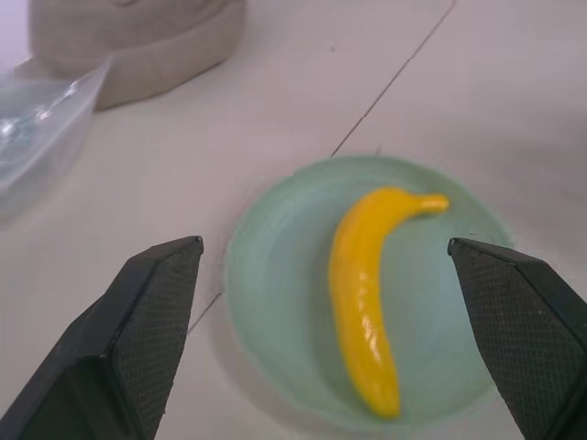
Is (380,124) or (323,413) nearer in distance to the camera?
(323,413)

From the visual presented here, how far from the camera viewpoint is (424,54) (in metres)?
0.398

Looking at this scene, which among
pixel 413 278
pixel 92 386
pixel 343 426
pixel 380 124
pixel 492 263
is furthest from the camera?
pixel 380 124

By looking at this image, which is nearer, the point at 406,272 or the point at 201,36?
the point at 406,272

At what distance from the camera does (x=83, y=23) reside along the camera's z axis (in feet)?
1.224

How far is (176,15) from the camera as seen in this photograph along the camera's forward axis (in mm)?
395

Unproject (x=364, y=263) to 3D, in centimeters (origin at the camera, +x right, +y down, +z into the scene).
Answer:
(4.3, 2.6, 22.4)

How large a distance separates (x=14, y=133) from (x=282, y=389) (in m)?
0.328

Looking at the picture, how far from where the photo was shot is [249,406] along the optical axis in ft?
0.683

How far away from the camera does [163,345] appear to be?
75 millimetres

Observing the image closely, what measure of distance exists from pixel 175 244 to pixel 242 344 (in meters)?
0.145

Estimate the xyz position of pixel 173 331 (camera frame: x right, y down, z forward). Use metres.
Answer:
(-0.026, 0.024, 0.080)

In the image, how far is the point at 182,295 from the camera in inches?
3.43

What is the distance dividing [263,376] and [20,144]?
0.302 m

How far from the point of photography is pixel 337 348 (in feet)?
0.736

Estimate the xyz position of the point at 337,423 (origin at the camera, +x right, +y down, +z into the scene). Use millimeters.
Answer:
(24, 112, 201)

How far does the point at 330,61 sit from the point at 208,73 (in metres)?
0.137

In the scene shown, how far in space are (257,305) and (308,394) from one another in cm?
6.4

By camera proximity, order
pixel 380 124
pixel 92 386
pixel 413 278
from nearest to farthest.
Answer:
pixel 92 386 → pixel 413 278 → pixel 380 124

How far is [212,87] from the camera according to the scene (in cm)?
39.4

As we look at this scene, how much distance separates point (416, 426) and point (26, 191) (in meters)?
0.367

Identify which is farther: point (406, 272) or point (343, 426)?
point (406, 272)

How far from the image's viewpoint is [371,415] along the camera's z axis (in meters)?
0.201
